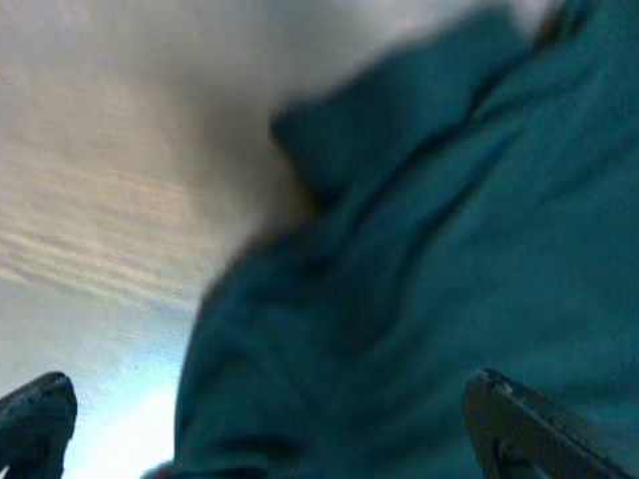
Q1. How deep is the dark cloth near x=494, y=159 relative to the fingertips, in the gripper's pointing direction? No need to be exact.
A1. ~23 cm.

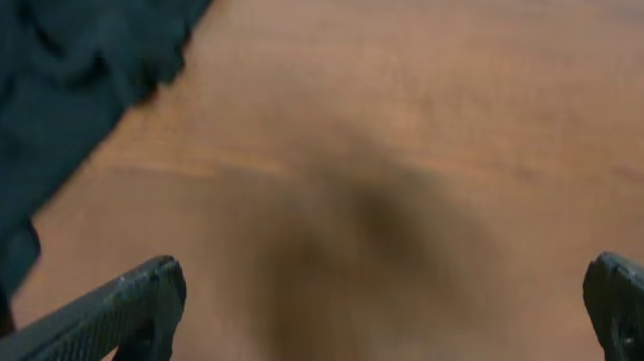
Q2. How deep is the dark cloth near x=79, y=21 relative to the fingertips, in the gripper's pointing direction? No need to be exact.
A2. ~28 cm.

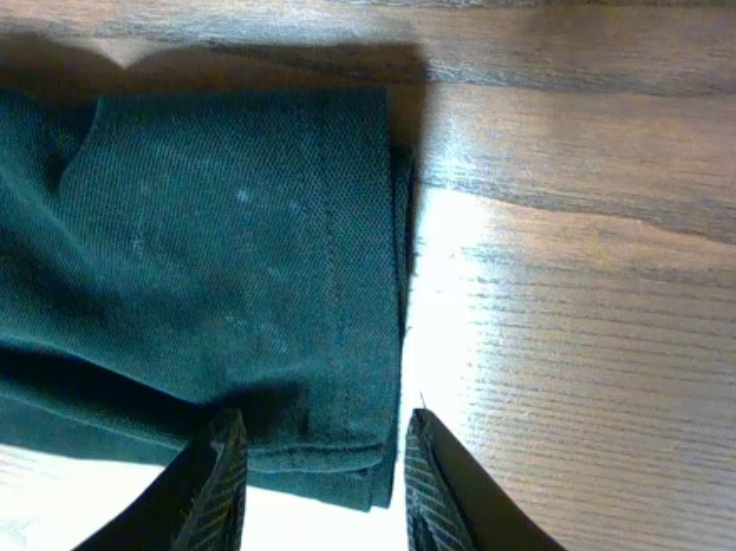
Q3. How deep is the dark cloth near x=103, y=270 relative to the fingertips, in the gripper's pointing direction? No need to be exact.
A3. ~6 cm.

